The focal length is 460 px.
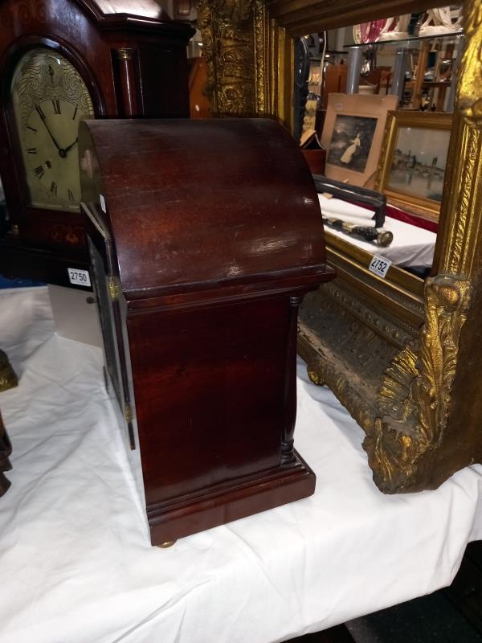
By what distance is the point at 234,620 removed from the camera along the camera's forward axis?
0.72m

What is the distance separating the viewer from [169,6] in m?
2.44

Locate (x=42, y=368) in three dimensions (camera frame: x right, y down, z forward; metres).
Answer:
(-0.53, 0.13, 1.23)

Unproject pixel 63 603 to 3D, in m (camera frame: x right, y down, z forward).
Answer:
(-0.26, 0.41, 0.67)

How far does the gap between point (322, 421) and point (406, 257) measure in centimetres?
39

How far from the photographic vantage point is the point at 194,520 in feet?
2.49

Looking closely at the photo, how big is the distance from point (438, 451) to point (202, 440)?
1.33 feet

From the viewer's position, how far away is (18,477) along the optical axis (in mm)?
887

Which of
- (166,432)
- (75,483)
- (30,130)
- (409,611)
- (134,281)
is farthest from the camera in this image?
(409,611)

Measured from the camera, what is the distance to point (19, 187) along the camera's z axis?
3.81 ft

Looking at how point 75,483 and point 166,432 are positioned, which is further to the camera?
point 75,483

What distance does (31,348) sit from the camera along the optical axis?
4.34ft

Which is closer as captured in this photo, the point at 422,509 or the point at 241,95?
the point at 422,509

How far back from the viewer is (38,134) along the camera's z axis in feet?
3.60

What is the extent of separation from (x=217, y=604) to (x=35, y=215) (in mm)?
987

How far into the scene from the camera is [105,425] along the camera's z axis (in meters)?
1.03

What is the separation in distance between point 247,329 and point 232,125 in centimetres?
32

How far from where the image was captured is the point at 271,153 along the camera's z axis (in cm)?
68

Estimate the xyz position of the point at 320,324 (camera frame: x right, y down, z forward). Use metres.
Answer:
(0.20, 0.01, 1.16)

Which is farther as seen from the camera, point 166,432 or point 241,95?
point 241,95

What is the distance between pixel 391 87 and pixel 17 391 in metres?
1.14

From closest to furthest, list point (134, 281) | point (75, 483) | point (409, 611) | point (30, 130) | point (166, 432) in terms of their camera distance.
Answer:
point (134, 281) < point (166, 432) < point (75, 483) < point (30, 130) < point (409, 611)

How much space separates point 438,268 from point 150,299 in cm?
46
